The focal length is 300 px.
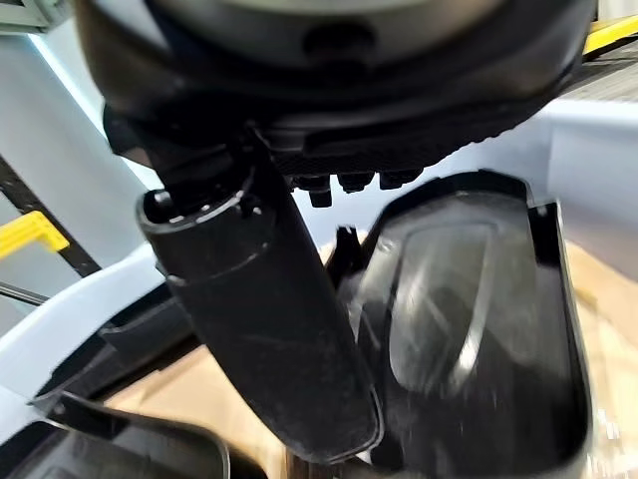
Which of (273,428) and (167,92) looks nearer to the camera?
(167,92)

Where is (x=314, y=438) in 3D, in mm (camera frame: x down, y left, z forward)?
(53, 1, 86)

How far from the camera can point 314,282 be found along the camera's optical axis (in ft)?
0.230

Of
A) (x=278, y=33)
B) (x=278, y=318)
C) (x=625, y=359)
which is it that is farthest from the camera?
(x=625, y=359)

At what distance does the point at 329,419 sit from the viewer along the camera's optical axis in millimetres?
84

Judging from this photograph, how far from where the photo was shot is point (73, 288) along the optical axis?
336 millimetres

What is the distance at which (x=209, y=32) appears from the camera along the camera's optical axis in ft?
0.147

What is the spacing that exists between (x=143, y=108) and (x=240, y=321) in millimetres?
45

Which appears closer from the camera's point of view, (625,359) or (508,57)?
(508,57)

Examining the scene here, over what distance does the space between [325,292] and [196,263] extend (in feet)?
0.099

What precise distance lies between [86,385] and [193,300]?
0.260 m

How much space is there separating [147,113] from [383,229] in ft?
0.741

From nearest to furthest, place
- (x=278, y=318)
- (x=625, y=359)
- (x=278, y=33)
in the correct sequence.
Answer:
(x=278, y=33) < (x=278, y=318) < (x=625, y=359)

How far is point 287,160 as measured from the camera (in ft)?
0.221

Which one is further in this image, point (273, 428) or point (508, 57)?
point (273, 428)

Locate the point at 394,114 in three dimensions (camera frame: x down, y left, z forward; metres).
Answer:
(-0.026, -0.014, 0.057)

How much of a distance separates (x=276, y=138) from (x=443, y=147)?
0.037 m

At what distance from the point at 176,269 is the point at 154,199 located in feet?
0.049

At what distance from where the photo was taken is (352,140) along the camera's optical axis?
0.207ft

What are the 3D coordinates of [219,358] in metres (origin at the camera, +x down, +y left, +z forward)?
(0.025, 0.023, 0.070)

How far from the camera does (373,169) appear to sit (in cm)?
7.3

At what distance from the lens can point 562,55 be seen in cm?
5.2

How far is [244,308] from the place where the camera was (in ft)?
0.212
